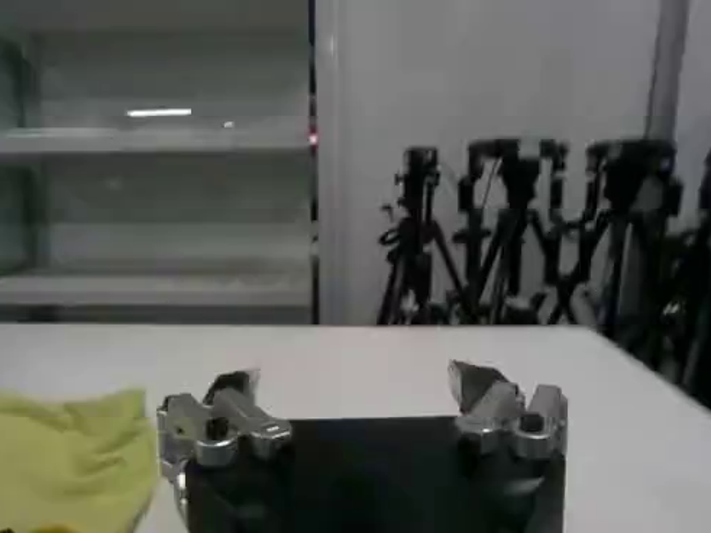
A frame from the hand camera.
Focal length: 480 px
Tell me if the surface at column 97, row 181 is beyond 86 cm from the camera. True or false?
True

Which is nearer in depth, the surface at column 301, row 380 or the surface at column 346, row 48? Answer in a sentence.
Between the surface at column 301, row 380 and the surface at column 346, row 48, the one closer to the camera is the surface at column 301, row 380.

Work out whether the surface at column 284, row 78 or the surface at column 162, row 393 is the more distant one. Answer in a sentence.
Between the surface at column 284, row 78 and the surface at column 162, row 393, the more distant from the lens is the surface at column 284, row 78.

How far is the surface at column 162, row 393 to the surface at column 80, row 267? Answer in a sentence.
In the real scene, the surface at column 162, row 393 and the surface at column 80, row 267 are separated by 111 cm, point to point.

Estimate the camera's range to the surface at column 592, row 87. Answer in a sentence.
The distance between the camera and the surface at column 592, row 87 comes out to 160 cm.

